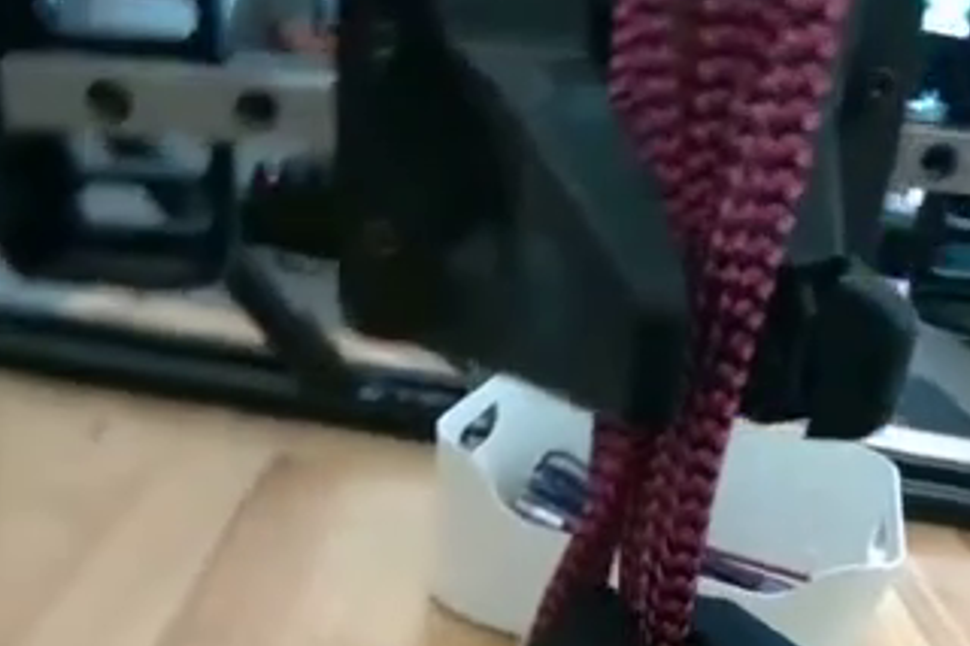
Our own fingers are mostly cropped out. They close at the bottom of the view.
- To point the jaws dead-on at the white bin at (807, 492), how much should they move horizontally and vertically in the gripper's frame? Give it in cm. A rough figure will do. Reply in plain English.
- In the gripper's own frame, pointing the fingers straight at the white bin at (807, 492) calls for a shift of 11 centimeters to the right and 13 centimeters down.
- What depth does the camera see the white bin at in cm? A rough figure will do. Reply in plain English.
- Measured from the camera, the white bin is 49 centimeters away.
